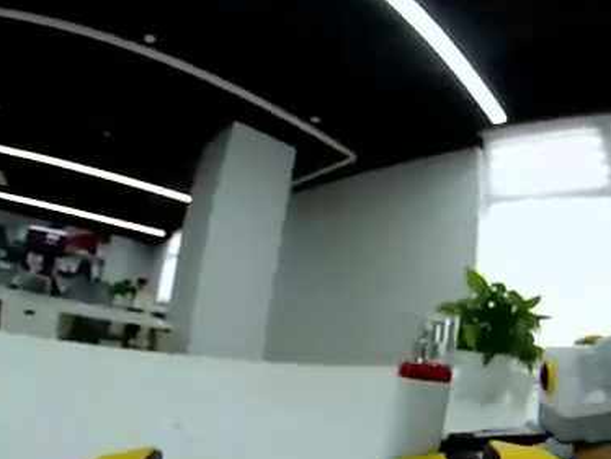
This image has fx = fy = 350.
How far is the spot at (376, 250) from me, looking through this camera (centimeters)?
314.0 centimeters.

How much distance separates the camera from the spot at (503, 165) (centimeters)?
244.1 centimeters.

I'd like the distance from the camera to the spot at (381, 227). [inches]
125.2 inches.

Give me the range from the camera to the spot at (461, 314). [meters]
0.917 meters.

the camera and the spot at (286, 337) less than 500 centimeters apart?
Yes.

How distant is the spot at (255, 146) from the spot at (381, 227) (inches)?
54.9 inches.

